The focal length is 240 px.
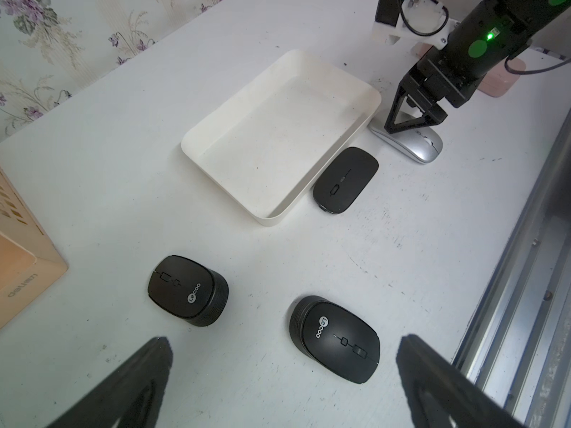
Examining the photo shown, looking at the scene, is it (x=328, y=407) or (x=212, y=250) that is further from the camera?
(x=212, y=250)

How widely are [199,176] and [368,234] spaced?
259 mm

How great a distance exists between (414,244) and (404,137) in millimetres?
159

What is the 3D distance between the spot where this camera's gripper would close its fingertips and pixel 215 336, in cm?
21.5

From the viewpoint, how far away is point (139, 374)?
0.077 meters

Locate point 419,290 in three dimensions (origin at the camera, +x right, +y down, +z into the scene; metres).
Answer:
(0.162, 0.087, 0.291)

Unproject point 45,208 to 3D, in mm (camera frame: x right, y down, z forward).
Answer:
(-353, -9, 352)

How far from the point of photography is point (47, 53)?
41.5 cm

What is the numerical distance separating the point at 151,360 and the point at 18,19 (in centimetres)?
57.8

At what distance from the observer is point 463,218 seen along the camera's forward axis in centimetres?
32.5

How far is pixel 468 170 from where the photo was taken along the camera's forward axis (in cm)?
35.4

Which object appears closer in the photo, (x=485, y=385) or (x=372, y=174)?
(x=485, y=385)

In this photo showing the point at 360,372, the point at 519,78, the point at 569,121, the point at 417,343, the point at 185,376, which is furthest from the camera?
the point at 519,78

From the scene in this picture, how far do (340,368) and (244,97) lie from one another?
38.2cm

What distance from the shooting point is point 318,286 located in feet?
0.970

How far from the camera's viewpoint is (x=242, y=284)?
0.982 feet

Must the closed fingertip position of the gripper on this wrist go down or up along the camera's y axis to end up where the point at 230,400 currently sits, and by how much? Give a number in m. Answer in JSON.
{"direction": "down", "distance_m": 0.134}

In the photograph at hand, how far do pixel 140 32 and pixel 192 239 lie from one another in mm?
463

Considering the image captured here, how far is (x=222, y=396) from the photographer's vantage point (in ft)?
0.838

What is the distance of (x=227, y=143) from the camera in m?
0.386

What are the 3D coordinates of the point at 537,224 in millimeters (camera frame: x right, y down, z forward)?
(332, 12, 315)

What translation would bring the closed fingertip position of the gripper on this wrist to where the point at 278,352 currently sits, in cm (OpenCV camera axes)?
(-0.8, 9.5, 17.4)

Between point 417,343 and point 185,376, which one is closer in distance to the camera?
point 417,343

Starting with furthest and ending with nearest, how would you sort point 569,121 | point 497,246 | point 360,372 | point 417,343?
point 569,121, point 497,246, point 360,372, point 417,343

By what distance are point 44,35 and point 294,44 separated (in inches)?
17.18

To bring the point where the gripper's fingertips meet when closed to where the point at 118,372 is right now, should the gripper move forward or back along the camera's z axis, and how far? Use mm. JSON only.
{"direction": "back", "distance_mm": 22}

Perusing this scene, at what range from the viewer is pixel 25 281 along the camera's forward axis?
273 millimetres
